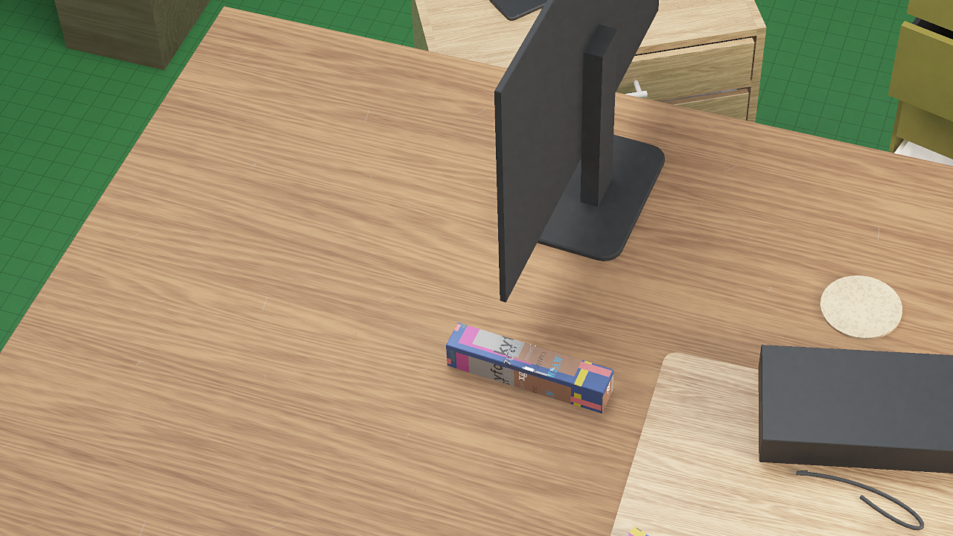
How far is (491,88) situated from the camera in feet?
8.910

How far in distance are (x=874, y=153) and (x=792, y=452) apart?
1.775ft

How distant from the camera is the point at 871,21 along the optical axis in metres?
3.852

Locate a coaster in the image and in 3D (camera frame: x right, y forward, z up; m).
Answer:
(861, 307), at (0.488, 2.428, -0.051)

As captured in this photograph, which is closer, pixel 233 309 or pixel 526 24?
pixel 233 309

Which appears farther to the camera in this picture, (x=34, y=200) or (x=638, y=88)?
(x=34, y=200)

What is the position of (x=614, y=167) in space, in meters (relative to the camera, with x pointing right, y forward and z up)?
(0.187, 2.594, 0.137)

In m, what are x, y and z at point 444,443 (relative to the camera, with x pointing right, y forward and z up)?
(-0.039, 2.312, -0.212)

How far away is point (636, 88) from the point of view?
3.013 meters

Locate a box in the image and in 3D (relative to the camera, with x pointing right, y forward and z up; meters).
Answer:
[530,368], at (0.066, 2.330, -0.122)

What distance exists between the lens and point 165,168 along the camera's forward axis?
2629 millimetres

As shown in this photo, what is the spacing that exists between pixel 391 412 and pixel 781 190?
62.8cm

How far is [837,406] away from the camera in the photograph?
2.275m

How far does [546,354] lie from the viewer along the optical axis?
234.3 cm

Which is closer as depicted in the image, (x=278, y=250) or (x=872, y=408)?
(x=872, y=408)

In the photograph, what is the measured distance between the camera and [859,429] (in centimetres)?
225.2

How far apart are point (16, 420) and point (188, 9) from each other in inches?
65.27

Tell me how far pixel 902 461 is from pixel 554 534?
42.1 centimetres

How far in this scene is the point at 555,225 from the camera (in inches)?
99.45
